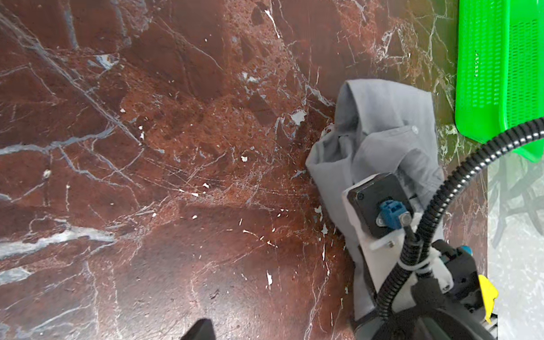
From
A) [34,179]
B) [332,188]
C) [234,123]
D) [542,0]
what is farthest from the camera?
[542,0]

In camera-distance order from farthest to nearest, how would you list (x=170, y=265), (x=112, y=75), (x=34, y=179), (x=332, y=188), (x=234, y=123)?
(x=332, y=188)
(x=234, y=123)
(x=170, y=265)
(x=112, y=75)
(x=34, y=179)

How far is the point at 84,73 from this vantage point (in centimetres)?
22.3

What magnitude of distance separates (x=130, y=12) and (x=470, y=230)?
653 mm

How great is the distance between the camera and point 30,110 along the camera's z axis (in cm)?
20.8

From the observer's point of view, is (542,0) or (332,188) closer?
(332,188)

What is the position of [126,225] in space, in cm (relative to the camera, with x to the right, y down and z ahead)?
(-10.2, 3.7, 23.7)

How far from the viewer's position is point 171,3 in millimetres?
253

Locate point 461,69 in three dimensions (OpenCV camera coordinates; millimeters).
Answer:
(358, -178, 519)

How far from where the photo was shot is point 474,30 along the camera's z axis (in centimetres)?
50.0

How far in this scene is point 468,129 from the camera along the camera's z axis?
513 millimetres

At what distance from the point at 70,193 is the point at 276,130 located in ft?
0.56

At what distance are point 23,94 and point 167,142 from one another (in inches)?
3.37

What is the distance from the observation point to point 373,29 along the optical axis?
1.302 feet

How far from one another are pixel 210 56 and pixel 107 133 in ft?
0.33

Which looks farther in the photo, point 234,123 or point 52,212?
point 234,123

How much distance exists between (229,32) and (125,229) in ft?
0.57

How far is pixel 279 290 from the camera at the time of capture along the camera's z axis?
0.31 metres

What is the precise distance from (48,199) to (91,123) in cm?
5.2

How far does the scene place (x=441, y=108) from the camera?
0.50 meters

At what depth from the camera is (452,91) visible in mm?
530

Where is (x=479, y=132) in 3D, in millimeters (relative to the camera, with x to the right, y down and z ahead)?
(377, -63, 496)

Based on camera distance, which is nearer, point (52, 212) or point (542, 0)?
point (52, 212)
